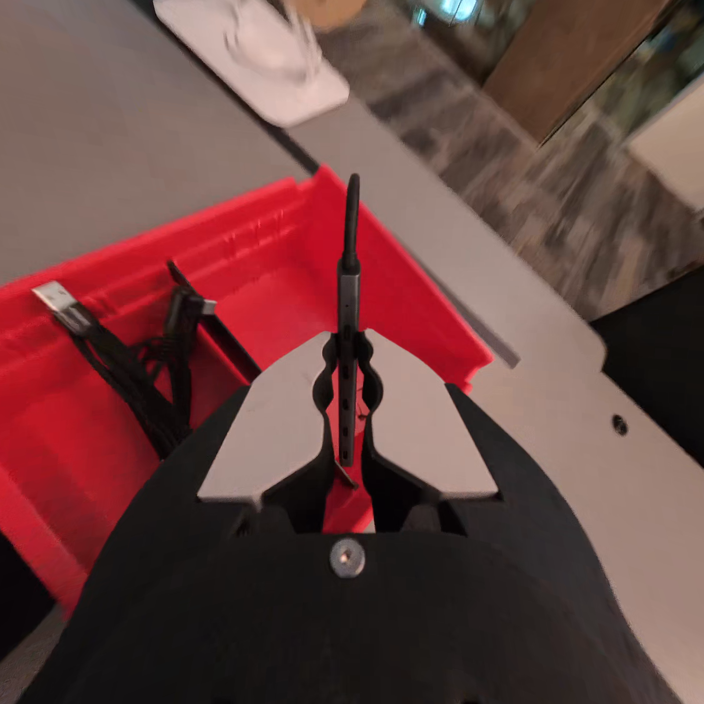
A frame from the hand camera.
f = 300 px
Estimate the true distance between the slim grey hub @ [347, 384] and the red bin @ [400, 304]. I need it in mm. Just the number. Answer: 146
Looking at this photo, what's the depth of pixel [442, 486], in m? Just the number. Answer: 0.065
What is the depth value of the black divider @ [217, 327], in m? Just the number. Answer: 0.215
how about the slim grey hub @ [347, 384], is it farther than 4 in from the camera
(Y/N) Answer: Y.
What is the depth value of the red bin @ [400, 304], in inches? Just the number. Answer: 10.6
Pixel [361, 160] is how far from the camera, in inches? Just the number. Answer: 16.2
